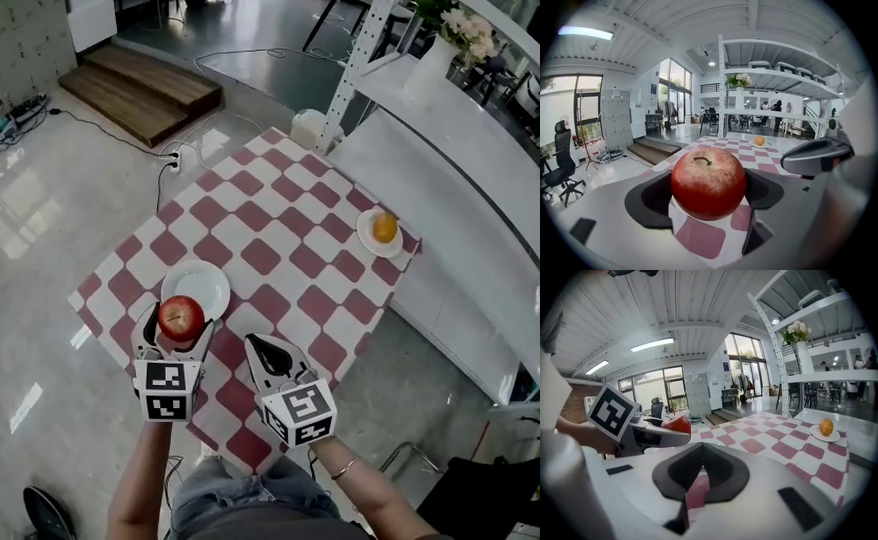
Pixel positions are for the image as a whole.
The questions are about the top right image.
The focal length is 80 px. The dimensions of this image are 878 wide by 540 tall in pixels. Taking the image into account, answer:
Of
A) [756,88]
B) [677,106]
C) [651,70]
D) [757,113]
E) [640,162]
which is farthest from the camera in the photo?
[677,106]

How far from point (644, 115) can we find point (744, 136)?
311.5 cm

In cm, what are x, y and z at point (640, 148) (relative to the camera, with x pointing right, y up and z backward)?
(-186.1, -42.0, -177.6)

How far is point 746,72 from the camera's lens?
2.080ft

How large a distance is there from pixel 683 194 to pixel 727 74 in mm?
971

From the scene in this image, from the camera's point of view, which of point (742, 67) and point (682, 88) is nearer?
point (742, 67)

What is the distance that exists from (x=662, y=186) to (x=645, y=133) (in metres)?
3.189

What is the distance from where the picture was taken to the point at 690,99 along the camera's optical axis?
19.434 ft

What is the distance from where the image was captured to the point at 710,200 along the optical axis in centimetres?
6.1

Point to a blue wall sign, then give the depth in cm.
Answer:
(654, 89), 282.0 cm

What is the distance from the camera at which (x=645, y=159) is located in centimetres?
141.9

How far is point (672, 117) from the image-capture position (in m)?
3.967

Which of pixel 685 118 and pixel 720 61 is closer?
pixel 720 61

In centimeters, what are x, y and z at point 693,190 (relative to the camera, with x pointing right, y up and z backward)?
(-1.4, -5.4, -6.4)

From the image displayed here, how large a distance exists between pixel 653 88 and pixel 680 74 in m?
2.790

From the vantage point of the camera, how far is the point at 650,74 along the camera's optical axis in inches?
94.81

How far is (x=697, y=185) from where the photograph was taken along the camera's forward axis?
65 mm

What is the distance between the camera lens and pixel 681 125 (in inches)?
184.48
